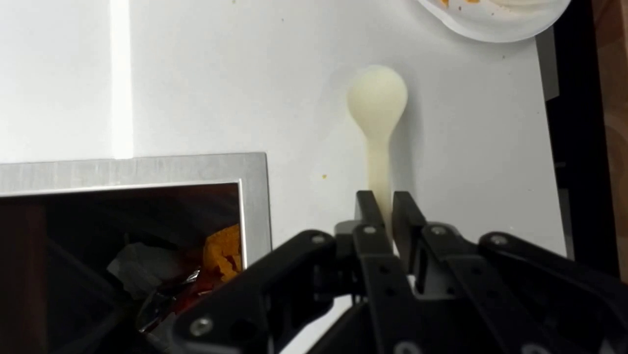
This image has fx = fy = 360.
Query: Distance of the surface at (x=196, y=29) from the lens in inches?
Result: 9.4 inches
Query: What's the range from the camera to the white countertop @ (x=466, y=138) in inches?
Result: 9.8 inches
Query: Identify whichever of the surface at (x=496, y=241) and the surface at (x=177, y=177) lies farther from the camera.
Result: the surface at (x=177, y=177)
